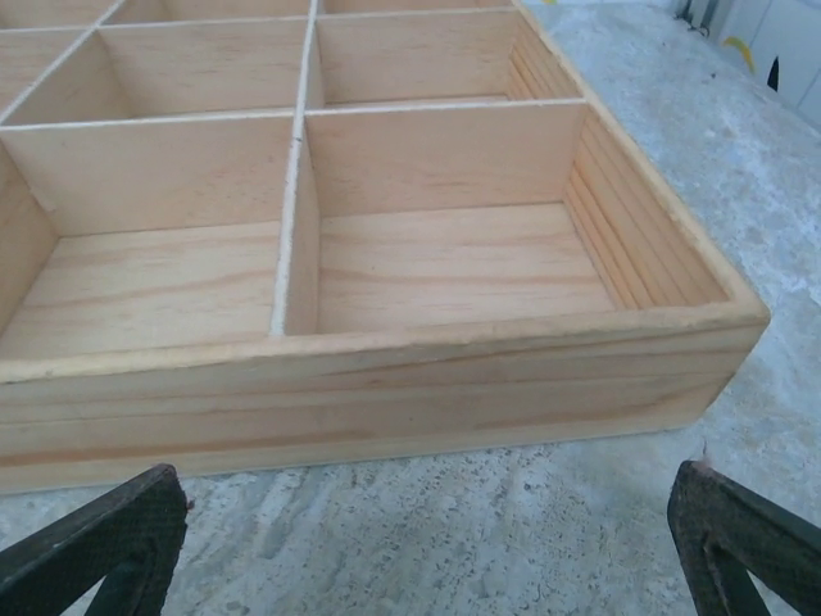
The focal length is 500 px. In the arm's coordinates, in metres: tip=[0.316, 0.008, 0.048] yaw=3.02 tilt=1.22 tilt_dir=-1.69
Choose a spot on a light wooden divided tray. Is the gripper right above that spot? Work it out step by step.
Light wooden divided tray: pixel (237, 272)
Spot straight below the gripper: (426, 564)
Gap right in the image ~ -0.072 m
Gap up in the image ~ 0.100 m
Image right, in the arm's axes = (cos(yaw), sin(yaw)) = (cos(3.02), sin(3.02)) = (-0.993, 0.121)
Image up, in the arm's axes = (-sin(yaw), cos(yaw)) = (-0.121, -0.993)
Move = gap right * image right + gap up * image up = -0.072 * (-0.993, 0.121) + 0.100 * (-0.121, -0.993) = (0.059, -0.108) m
Target = tip + move = (0.316, 0.008) + (0.059, -0.108) = (0.375, -0.100) m
Length of the move = sqrt(0.059**2 + (-0.108)**2) = 0.123 m
Lined up (within 0.02 m)? 0.123 >= 0.02, so no
